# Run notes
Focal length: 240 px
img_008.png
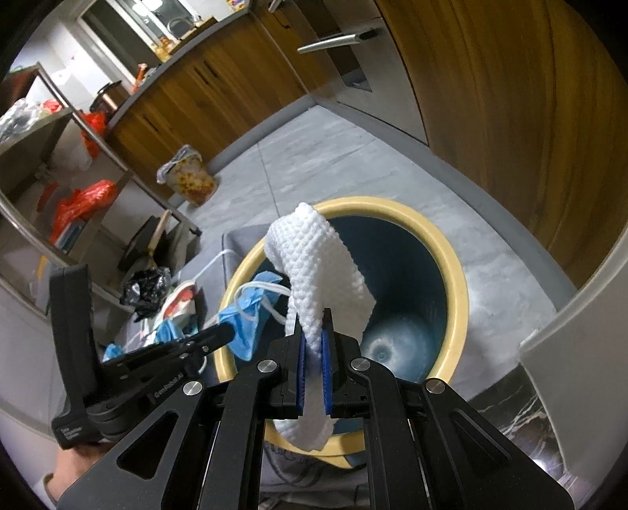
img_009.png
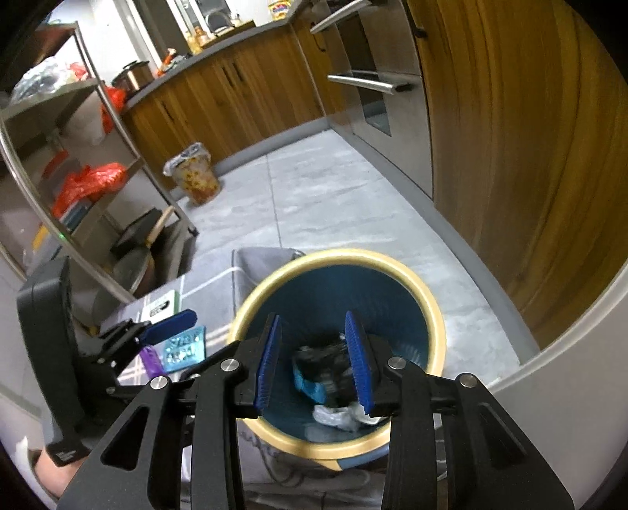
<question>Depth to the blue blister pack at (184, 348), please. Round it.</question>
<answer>33cm</answer>
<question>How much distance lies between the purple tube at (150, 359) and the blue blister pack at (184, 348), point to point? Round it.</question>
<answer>8cm</answer>
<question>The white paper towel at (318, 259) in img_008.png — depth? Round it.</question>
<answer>11cm</answer>
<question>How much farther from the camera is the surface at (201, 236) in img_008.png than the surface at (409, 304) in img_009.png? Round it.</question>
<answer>74cm</answer>
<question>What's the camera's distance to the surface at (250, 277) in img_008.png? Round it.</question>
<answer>29cm</answer>
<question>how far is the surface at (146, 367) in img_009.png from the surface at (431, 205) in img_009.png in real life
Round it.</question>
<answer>73cm</answer>
